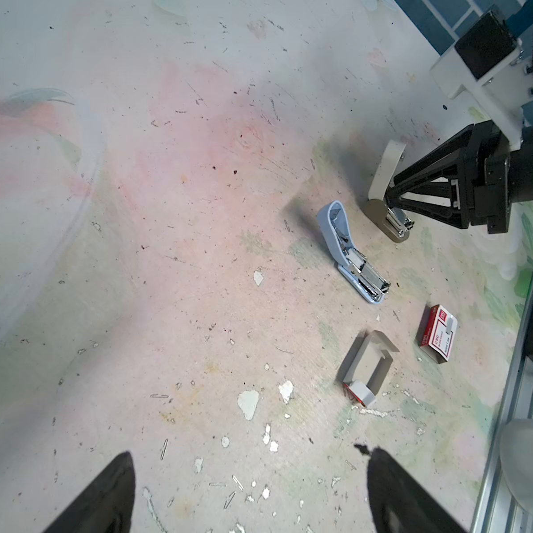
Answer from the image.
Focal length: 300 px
What's the straight-line gap from fingertip to the red-and-white box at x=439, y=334? A rough figure will do. -> ~31 centimetres.
